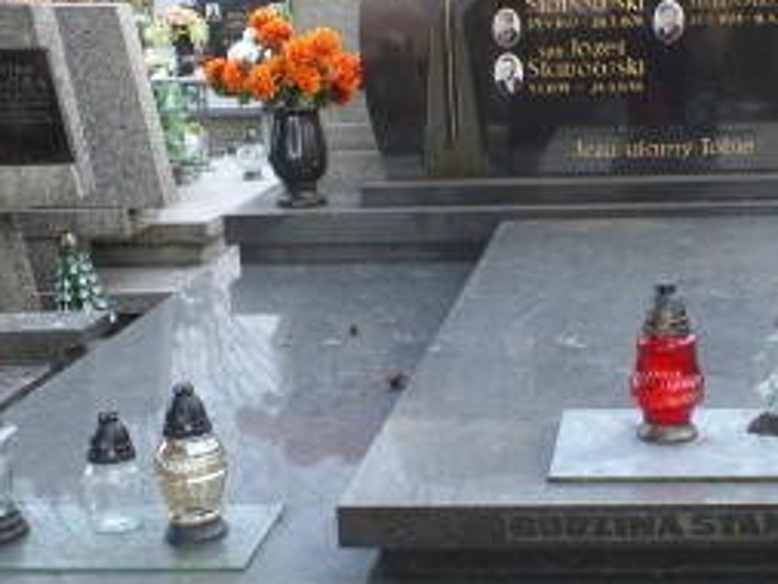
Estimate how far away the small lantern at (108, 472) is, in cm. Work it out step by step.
Edge pixels: (103, 411), (120, 535)
Actual span: about 19.0 cm
Span in the image = sqrt((120 - 103)^2 + (535 - 411)^2) = 125 px
Focal length: about 1310 px
Depth = focal length * actual span / span in the image = 1310 * 19.0 / 125 = 199.1 cm
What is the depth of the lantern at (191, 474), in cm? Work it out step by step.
Edge pixels: (190, 382), (190, 545)
Actual span: about 24.3 cm
Span in the image = 545 - 382 = 163 px
Depth = focal length * actual span / span in the image = 1310 * 24.3 / 163 = 195.3 cm
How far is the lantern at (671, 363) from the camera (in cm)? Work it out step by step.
Edge pixels: (668, 283), (667, 443)
Actual span: about 25.0 cm
Span in the image = sqrt((668 - 667)^2 + (443 - 283)^2) = 160 px
Depth = focal length * actual span / span in the image = 1310 * 25.0 / 160 = 204.7 cm
